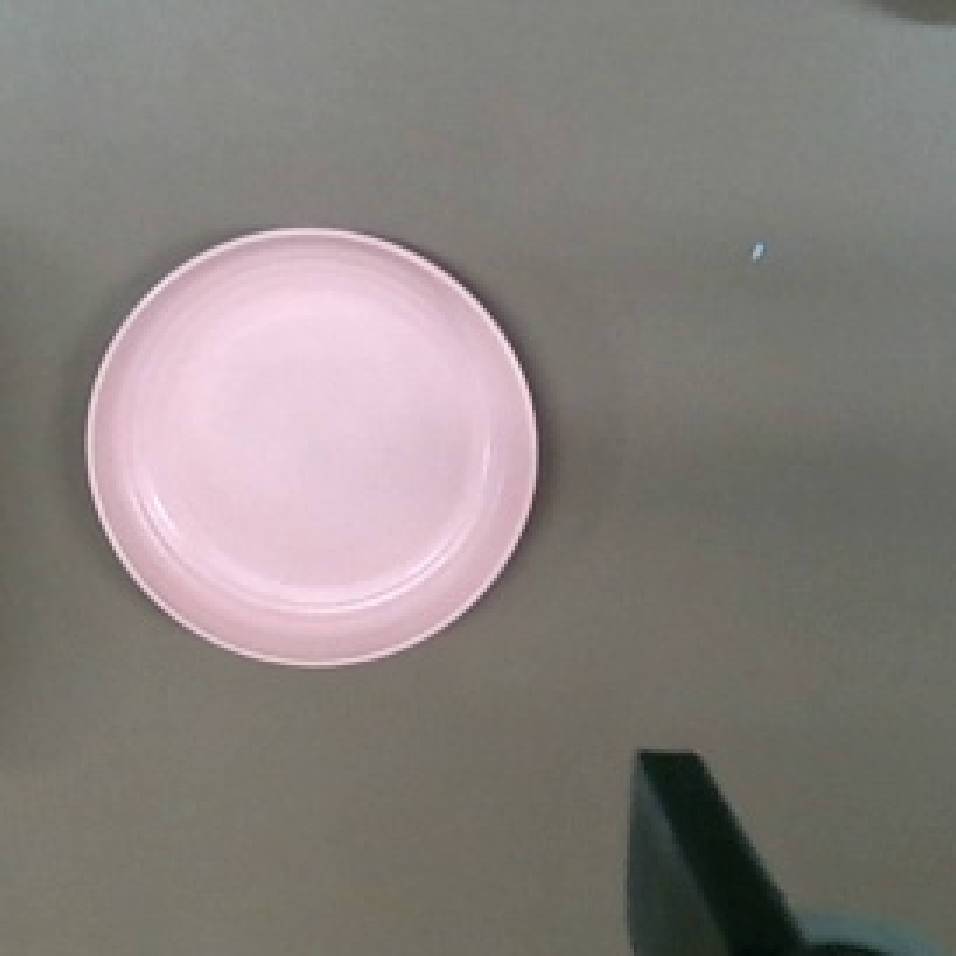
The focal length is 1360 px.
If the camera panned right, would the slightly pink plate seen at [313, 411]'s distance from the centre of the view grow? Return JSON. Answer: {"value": "yes"}
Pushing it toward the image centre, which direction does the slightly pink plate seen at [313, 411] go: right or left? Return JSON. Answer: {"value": "right"}
